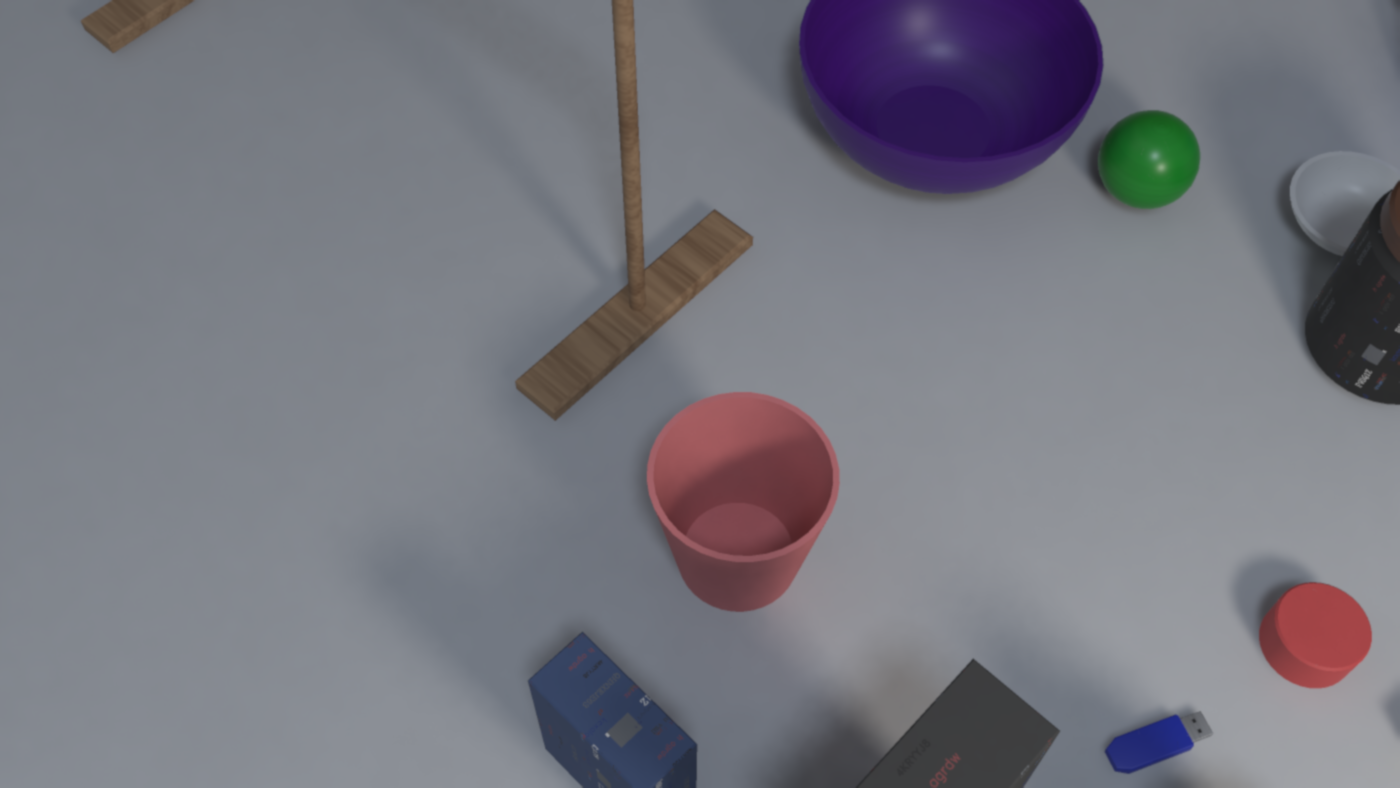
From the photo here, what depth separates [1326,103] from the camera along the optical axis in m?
0.92

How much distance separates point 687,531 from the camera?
2.491 feet

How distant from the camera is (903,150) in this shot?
80.2cm

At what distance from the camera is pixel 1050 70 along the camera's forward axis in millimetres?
889

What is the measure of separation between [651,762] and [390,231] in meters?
0.39

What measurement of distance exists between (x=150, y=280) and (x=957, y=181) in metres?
0.46

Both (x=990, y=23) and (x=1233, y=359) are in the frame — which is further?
(x=990, y=23)

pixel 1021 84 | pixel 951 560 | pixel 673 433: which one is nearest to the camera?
pixel 673 433

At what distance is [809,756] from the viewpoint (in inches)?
27.69

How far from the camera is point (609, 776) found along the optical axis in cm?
62.5

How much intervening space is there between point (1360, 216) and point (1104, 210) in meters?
0.15

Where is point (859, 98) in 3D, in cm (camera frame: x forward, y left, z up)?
(90.8, -9.8, 18.1)

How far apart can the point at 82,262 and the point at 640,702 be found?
0.45 m

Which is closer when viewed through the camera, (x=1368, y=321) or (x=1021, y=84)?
(x=1368, y=321)

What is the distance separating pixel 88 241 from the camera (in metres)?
0.86

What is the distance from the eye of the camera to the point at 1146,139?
0.83 meters

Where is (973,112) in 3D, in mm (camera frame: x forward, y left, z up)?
(909, -167, 172)

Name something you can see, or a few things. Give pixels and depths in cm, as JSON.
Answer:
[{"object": "bowl", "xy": [1338, 195], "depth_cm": 87.7}]
